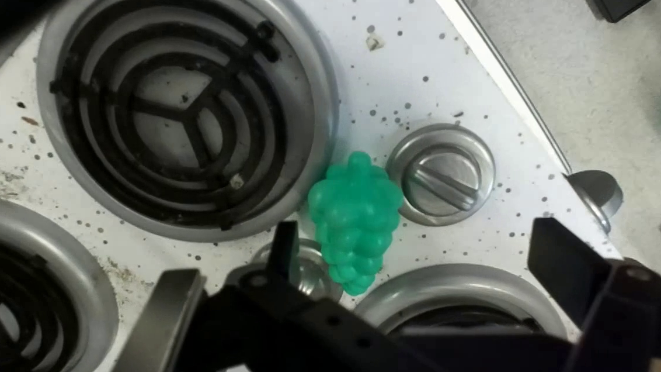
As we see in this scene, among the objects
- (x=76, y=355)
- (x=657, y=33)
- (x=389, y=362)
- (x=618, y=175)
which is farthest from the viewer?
(x=618, y=175)

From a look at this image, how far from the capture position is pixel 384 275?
0.237 meters

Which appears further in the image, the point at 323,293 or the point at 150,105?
the point at 323,293

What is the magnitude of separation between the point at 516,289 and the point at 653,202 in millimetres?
844

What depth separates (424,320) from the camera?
0.747ft

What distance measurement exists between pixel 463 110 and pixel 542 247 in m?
0.080

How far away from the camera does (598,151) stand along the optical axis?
82.4cm

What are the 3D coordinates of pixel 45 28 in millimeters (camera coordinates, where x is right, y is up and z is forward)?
(-122, 67, 187)

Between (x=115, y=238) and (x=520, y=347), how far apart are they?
0.708 ft

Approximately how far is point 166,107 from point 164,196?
4.3 cm

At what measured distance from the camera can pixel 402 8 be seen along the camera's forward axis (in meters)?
0.184

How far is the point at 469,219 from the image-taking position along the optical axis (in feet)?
0.724

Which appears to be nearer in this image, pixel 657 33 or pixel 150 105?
pixel 150 105

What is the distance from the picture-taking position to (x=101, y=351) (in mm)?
259

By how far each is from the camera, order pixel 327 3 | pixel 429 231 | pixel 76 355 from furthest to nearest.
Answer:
1. pixel 76 355
2. pixel 429 231
3. pixel 327 3

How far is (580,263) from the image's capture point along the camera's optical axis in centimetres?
12.1

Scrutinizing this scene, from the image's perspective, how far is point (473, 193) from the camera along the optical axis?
0.651ft

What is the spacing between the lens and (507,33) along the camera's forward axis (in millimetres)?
752

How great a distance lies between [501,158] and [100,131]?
0.188m

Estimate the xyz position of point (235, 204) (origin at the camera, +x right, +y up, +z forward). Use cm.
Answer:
(-4.6, -0.9, 21.0)

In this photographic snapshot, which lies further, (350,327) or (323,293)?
(323,293)

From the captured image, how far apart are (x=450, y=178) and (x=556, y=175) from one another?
58 millimetres

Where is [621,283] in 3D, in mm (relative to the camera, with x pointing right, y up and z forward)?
(73, -24, 106)
